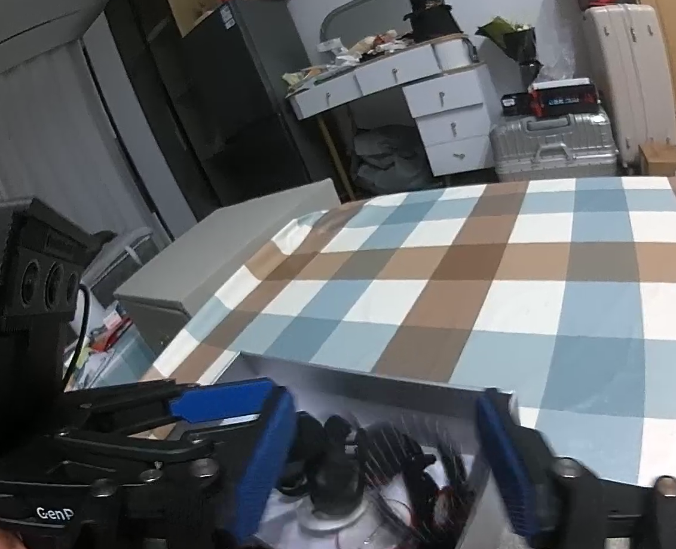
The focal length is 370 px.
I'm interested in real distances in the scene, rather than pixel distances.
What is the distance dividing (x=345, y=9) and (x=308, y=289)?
2.00m

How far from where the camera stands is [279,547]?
16.8 centimetres

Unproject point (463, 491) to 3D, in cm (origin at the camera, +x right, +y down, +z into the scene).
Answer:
(5.6, 10.1, 14.2)

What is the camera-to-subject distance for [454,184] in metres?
1.70

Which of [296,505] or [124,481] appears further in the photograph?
[296,505]

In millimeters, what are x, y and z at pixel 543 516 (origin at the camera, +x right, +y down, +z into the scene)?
(40, 49, 53)

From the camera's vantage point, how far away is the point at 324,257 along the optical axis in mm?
483

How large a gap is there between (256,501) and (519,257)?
0.31 metres

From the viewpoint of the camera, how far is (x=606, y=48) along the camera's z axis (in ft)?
2.98

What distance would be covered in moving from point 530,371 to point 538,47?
6.367ft

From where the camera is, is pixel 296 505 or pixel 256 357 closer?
pixel 296 505

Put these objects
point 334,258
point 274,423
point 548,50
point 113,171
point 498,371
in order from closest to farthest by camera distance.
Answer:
point 274,423 < point 498,371 < point 334,258 < point 548,50 < point 113,171

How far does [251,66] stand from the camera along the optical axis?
173.9 centimetres

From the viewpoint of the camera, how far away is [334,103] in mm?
1702

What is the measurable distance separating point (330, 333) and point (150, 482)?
0.26 m

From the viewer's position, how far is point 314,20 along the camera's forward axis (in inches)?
74.41

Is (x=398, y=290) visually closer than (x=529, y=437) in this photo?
No

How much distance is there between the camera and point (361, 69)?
1513mm

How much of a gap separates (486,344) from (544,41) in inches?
75.70

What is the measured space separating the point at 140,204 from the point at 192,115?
122.3 cm

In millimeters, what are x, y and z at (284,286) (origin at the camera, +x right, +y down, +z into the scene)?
(-67, 15, 462)

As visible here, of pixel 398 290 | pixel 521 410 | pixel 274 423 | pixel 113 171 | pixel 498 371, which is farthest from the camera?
pixel 113 171

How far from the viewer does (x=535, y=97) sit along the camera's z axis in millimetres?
1061
